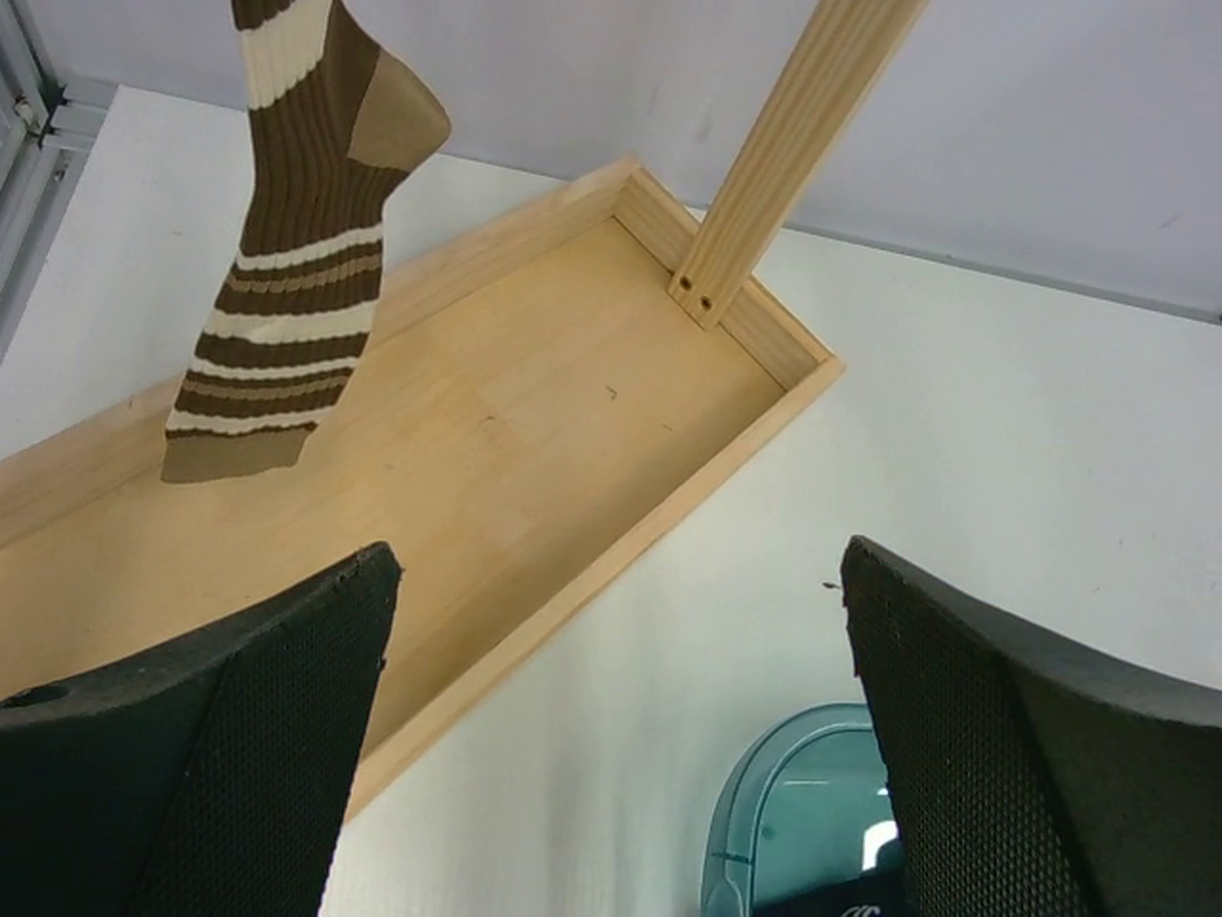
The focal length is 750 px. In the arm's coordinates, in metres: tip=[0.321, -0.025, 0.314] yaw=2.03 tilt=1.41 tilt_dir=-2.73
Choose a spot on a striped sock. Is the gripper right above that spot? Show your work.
Striped sock: at (346, 119)
Spot straight below the gripper: (460, 764)
Gap right in the image ≈ -0.081 m
Gap up in the image ≈ 0.170 m
Image right, in the arm's axes = (cos(yaw), sin(yaw)) = (cos(2.03), sin(2.03)) = (-0.443, 0.896)
Image up, in the arm's axes = (-sin(yaw), cos(yaw)) = (-0.896, -0.443)
Move = gap right × image right + gap up × image up = -0.081 × (-0.443, 0.896) + 0.170 × (-0.896, -0.443) = (-0.116, -0.148) m
New position = tip + move = (0.321, -0.025) + (-0.116, -0.148) = (0.205, -0.173) m
Length of the move = √((-0.116)² + (-0.148)²) = 0.188 m
Lined up (within 0.02 m)? 0.188 ≥ 0.02, so no
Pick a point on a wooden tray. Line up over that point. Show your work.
Wooden tray: at (537, 415)
Spot straight below the gripper: (460, 764)
Gap right in the image ≈ 0.028 m
Gap up in the image ≈ 0.221 m
Image right, in the arm's axes = (cos(yaw), sin(yaw)) = (cos(2.03), sin(2.03)) = (-0.443, 0.896)
Image up, in the arm's axes = (-sin(yaw), cos(yaw)) = (-0.896, -0.443)
Move = gap right × image right + gap up × image up = 0.028 × (-0.443, 0.896) + 0.221 × (-0.896, -0.443) = (-0.210, -0.073) m
New position = tip + move = (0.321, -0.025) + (-0.210, -0.073) = (0.111, -0.098) m
Length of the move = √((-0.210)² + (-0.073)²) = 0.222 m
Lined up already (within 0.02 m)? 0.222 ≥ 0.02, so no
